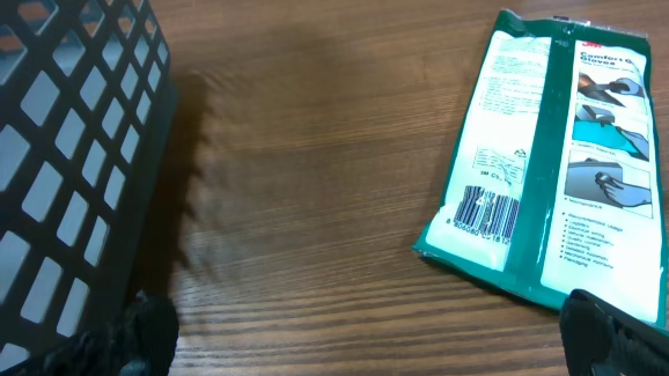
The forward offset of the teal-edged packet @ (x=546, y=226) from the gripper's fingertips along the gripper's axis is 12.1cm.
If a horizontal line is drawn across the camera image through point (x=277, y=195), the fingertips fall below it.
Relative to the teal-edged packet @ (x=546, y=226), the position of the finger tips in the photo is lower.
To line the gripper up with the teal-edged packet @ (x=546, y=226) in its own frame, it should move 10.7cm right and 5.4cm down.
